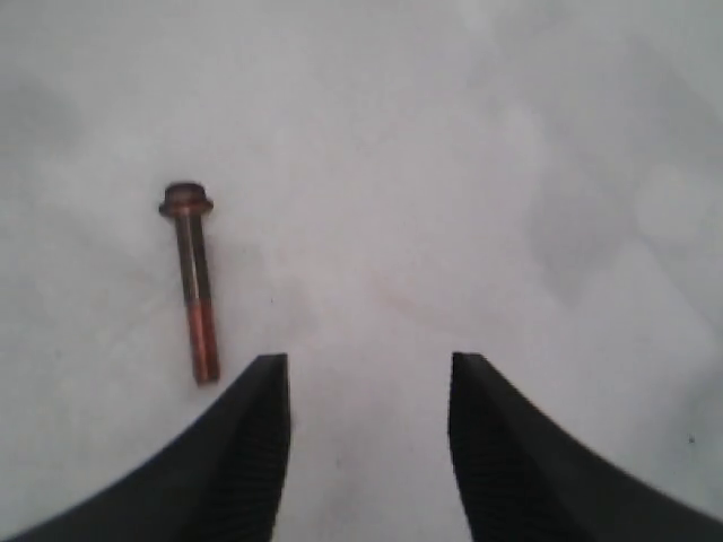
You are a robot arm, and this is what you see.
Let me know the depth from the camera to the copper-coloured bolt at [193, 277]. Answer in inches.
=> approx. 7.2 in
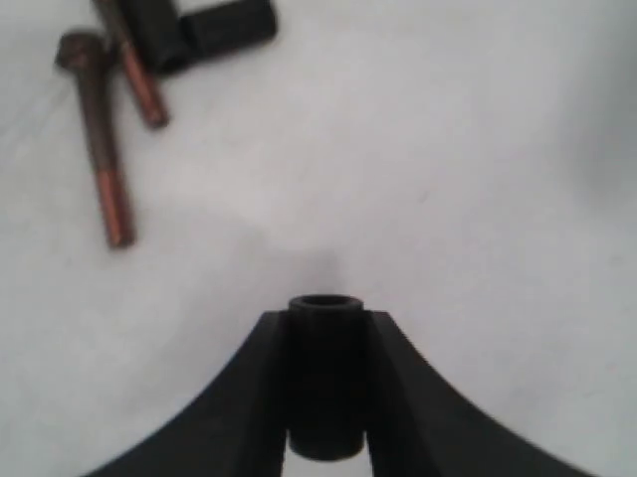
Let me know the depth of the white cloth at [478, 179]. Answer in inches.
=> approx. 8.3 in
